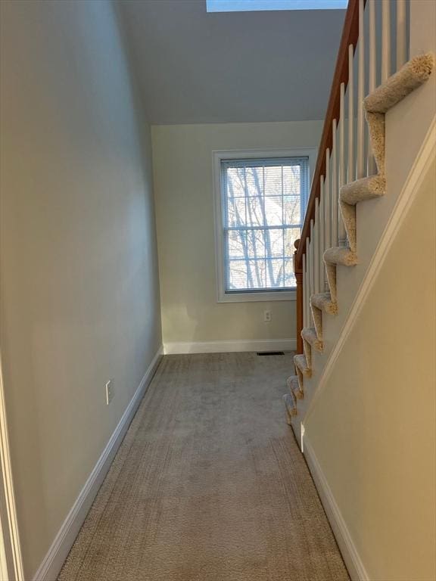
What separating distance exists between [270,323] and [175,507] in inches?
104

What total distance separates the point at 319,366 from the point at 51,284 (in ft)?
3.90

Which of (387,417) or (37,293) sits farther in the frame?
(37,293)

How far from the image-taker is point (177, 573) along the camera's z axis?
140 centimetres

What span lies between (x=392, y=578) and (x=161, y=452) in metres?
1.41

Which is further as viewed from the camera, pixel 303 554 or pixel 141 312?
pixel 141 312

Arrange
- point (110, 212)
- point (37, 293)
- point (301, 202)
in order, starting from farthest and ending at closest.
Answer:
1. point (301, 202)
2. point (110, 212)
3. point (37, 293)

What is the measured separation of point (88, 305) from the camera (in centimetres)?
190

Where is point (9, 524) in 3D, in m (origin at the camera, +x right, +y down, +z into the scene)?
(-0.59, 0.67, 1.11)

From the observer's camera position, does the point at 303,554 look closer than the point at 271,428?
Yes

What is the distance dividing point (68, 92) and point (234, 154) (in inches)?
95.6

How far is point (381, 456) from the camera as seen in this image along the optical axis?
1119 millimetres

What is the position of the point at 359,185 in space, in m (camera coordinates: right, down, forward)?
(0.40, -0.30, 1.11)

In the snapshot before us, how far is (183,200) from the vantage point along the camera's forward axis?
13.2ft

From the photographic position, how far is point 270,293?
4145mm

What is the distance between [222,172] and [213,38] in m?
1.21

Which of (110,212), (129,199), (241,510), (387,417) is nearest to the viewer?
(387,417)

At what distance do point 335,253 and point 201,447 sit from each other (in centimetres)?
145

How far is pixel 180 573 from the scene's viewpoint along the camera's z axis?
1.40 metres

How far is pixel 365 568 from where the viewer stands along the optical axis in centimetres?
123

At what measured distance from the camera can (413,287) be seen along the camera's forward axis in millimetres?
898

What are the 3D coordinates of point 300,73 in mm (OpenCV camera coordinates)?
(719, -1905, 3422)

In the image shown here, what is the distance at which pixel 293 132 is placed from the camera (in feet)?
12.9
